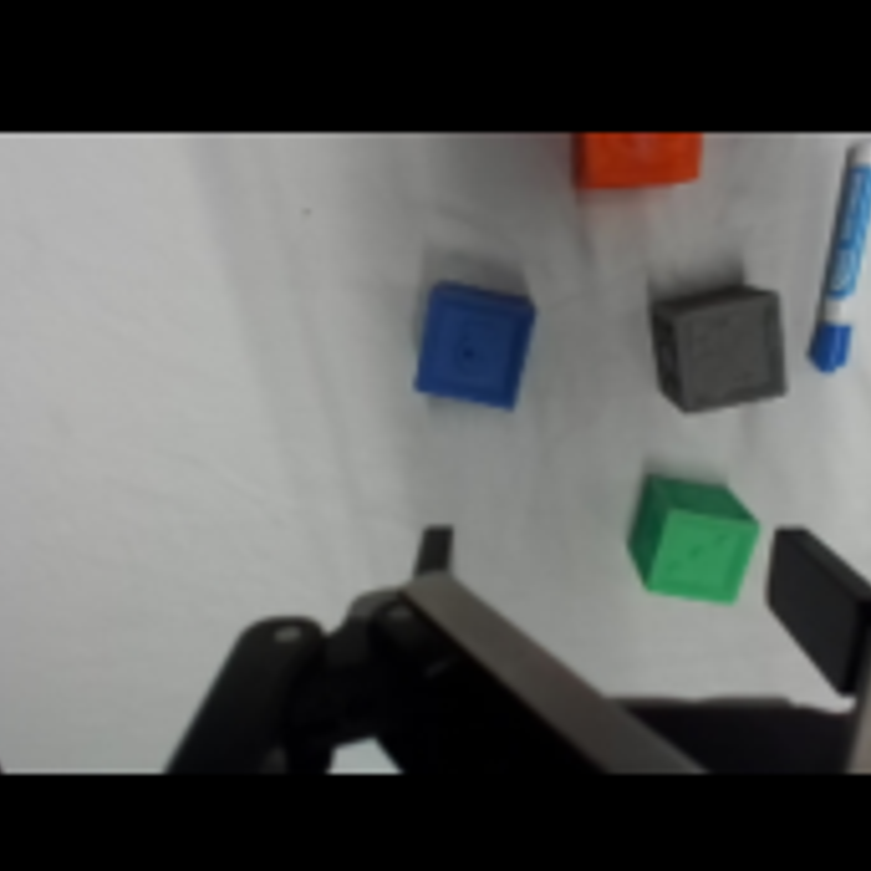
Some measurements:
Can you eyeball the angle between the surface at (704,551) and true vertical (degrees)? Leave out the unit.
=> 88
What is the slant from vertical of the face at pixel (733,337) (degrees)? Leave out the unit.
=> 88
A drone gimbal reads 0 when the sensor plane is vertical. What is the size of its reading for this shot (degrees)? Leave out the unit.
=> 72
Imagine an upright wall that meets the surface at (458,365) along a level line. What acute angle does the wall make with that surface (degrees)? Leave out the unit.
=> 89
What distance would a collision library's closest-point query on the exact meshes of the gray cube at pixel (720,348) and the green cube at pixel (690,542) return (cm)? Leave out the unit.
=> 6
